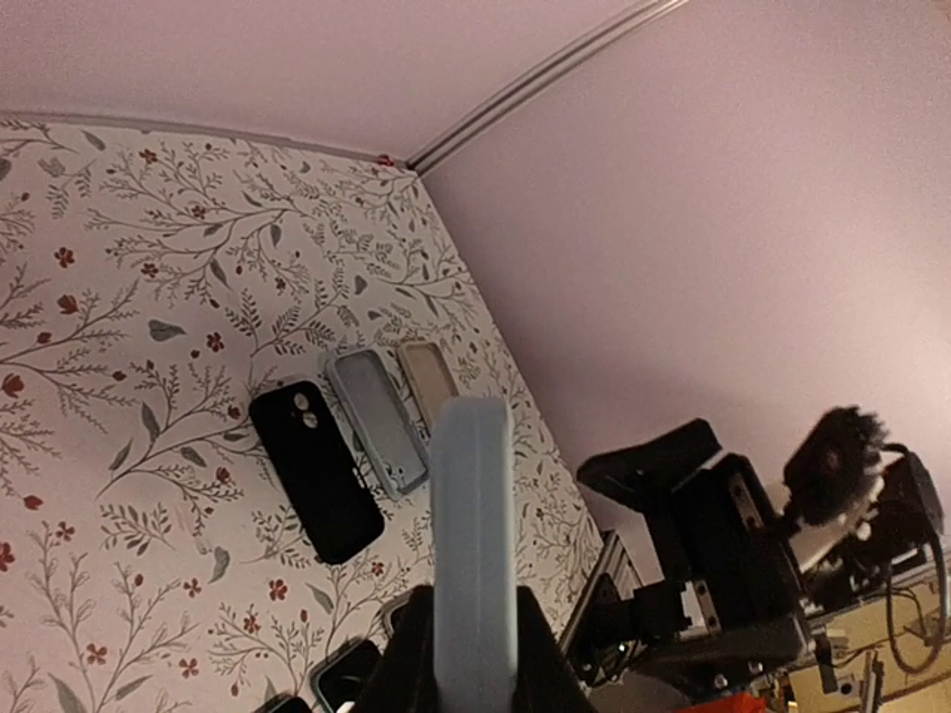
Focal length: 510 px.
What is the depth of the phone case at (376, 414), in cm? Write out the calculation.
Actual span ≈ 15.2 cm
Opposite edges: (346, 353), (414, 488)
Span in the image = √((414 - 346)² + (488 - 353)²) = 151 px
Distance = focal length × actual span / span in the image = 510 × 15.2 / 151 = 51.3 cm
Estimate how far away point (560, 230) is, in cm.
77.9
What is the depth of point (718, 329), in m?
0.70
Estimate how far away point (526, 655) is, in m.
0.07
